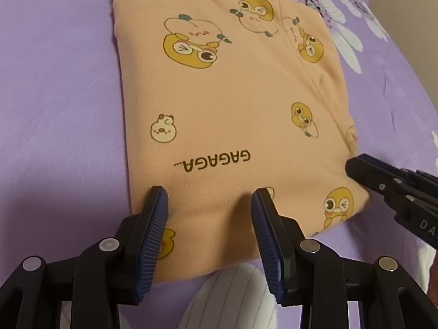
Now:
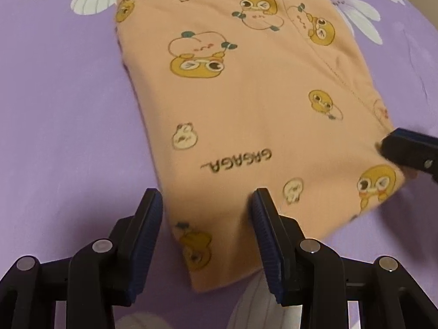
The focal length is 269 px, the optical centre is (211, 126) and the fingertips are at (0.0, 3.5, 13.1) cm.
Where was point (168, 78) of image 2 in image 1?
[158, 55]
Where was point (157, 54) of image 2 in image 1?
[153, 27]
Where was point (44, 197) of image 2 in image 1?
[6, 159]
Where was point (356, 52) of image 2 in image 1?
[339, 75]
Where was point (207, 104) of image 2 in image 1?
[196, 90]
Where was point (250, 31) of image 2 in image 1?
[245, 31]
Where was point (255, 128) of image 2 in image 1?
[236, 129]
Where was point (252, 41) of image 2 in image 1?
[246, 41]
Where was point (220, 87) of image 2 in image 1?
[209, 79]
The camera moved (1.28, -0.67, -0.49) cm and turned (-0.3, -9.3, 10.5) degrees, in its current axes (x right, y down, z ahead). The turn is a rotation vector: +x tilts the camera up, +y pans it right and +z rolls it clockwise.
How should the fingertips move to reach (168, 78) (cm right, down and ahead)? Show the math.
Match in image 1: (158, 55)
Lens distortion: small
Corrected for the turn = (158, 55) rotated by (0.3, 9.3, -10.5) degrees = (190, 62)
Disparity in x = 190 − 168 = 22 px
Pixels from centre = 190 − 211 = -21 px
Depth = (focal length × move right − pixels from centre × move ahead) ÷ disparity = (269 × 1.28 − (-21) × (-0.49)) ÷ 22 = (344.32 − 10.29) ÷ 22 = 334.03 ÷ 22 = 15.2 cm
Right of the camera = (x − centre x) × depth ÷ focal length = (168 − 211) × 15.2 ÷ 269 = -2.4 cm
Down from the camera = (y − centre y) × depth ÷ focal length = (78 − 126) × 15.2 ÷ 269 = -2.7 cm
From the fingertips = (right, down, depth) − fingertips = (-2.4, -2.7, 15.2) − (0.0, 3.5, 13.1) = (-2.4, -6.2, 2.1) cm
Is that point where the fingertips would close? no
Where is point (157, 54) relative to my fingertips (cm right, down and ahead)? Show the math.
Match in image 1: (153, 27)
Lens distortion: too large to triangulate
Depth ≈ 16.5 cm
Right of the camera ≈ -3.4 cm
Down from the camera ≈ -4.6 cm
From the fingertips = (right, down, depth) − fingertips = (-3.4, -4.6, 16.5) − (0.0, 3.5, 13.1) = (-3.4, -8.1, 3.4) cm
Is that point where the fingertips would close? no
